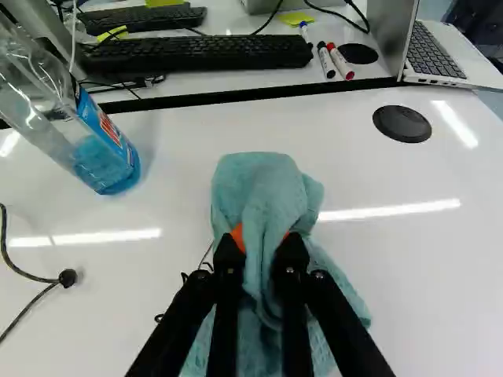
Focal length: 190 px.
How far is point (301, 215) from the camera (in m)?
0.145
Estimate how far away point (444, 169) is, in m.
0.259
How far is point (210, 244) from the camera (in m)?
0.213
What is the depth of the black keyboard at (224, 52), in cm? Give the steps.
True span ≈ 43.3 cm
Edges: (87, 58), (310, 49)
Span in pixels = sqrt((310 - 87)^2 + (58 - 49)^2) = 223 px
Distance from the camera = focal length * true span / span in pixels = 190 * 43.3 / 223 = 36.9 cm
